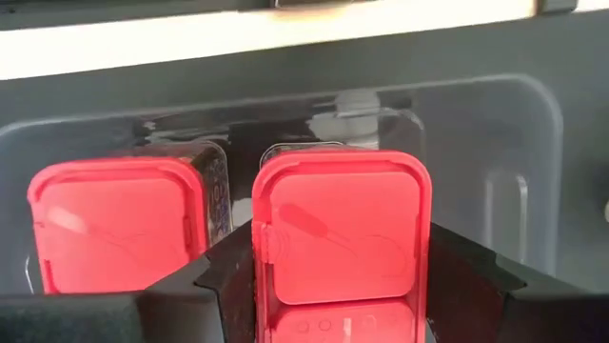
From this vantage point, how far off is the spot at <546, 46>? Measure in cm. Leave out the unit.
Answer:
19.9
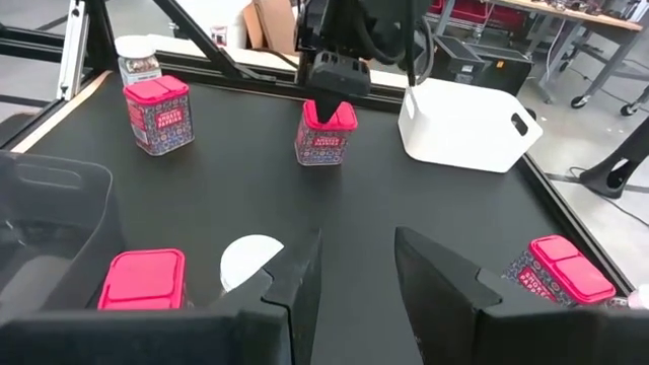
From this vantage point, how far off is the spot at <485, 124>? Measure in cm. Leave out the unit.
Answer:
48.3
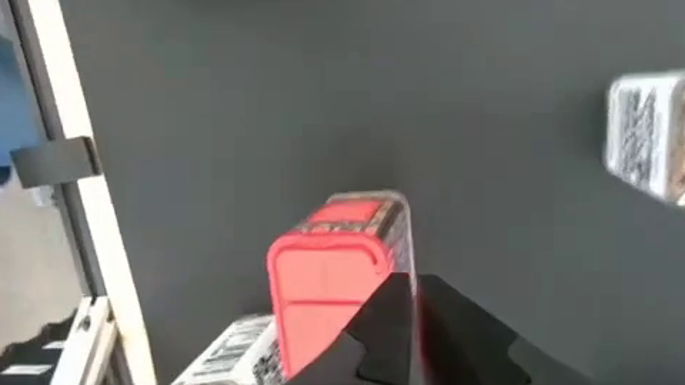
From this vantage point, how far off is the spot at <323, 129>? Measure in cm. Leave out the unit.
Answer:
24.7
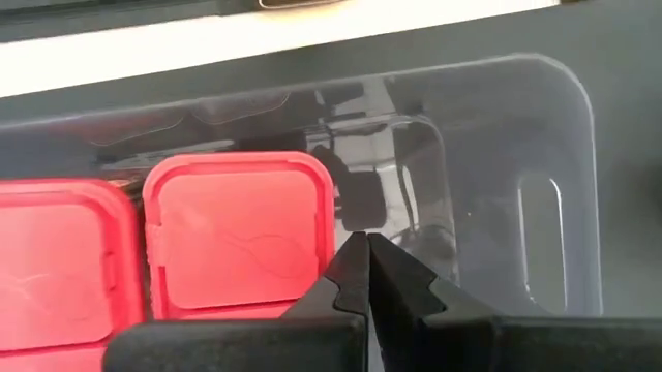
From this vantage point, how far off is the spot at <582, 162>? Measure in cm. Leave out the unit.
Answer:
20.0
